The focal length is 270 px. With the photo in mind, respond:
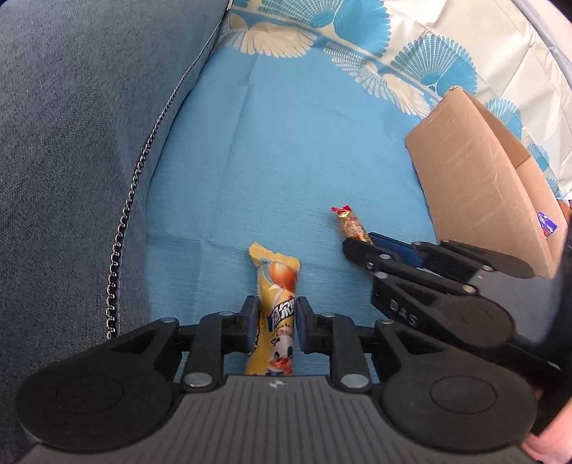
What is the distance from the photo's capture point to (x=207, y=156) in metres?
0.228

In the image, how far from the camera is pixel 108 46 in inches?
3.12

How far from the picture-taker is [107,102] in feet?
0.298

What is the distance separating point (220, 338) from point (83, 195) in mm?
83

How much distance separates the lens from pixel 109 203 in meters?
0.119

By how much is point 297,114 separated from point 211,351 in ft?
0.957

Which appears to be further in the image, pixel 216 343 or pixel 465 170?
pixel 465 170

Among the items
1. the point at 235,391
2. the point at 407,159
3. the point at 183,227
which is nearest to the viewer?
the point at 235,391

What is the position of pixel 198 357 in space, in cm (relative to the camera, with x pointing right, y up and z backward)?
(-2.3, -3.4, -6.9)

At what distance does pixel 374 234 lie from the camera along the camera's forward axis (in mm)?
218

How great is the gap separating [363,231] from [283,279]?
9.5 centimetres

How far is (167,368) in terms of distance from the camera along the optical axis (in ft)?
0.242

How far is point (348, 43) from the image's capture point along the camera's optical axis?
41.3 cm

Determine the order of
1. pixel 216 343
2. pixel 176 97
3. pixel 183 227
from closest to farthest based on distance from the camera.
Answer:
pixel 216 343, pixel 183 227, pixel 176 97

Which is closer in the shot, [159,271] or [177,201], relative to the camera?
[159,271]

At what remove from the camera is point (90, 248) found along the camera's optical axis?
0.332 ft

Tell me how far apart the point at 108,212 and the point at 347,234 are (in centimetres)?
17.7

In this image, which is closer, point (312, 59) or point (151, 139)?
point (151, 139)

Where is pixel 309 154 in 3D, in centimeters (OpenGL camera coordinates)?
(3.2, 8.8, -26.7)

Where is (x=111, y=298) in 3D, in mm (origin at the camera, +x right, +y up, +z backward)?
(-85, -30, -114)

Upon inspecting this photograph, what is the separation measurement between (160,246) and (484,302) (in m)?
0.210

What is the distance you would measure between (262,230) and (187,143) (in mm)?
113

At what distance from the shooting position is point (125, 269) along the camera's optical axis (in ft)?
0.441
